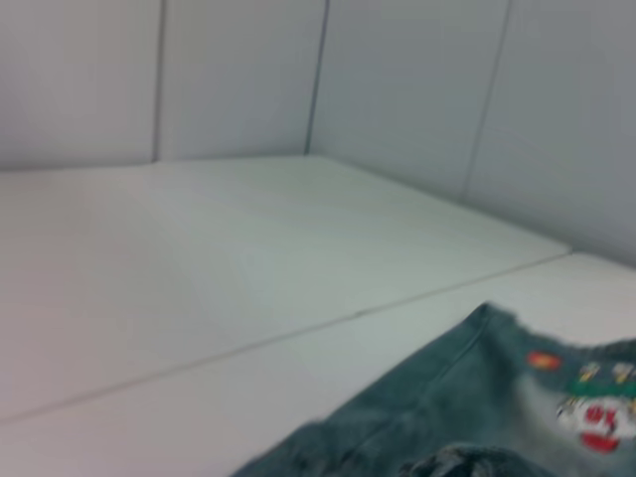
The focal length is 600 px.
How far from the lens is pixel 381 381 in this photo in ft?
1.575

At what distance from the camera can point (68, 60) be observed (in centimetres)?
91.1

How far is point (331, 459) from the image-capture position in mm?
390

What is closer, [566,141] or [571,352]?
[571,352]

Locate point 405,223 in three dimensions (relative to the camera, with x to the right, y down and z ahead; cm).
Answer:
(14.7, -2.9, 93.6)

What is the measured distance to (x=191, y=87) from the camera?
1074 mm

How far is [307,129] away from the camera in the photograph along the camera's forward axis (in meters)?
1.324

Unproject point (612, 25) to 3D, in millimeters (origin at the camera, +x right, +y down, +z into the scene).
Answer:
(441, -318, 894)

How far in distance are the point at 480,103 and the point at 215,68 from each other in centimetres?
47.4

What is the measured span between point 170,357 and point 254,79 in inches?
31.29

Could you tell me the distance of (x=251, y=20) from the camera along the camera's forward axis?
1.125 metres

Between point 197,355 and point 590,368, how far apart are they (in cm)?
35.0

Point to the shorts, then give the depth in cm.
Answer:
(447, 418), 45.3 cm

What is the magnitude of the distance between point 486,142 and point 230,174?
451 mm

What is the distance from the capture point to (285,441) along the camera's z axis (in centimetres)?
39.2

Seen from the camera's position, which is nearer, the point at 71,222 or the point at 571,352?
the point at 571,352

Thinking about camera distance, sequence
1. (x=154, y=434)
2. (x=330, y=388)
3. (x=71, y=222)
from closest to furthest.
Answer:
(x=154, y=434)
(x=330, y=388)
(x=71, y=222)

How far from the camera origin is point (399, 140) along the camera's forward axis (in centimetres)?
118.1
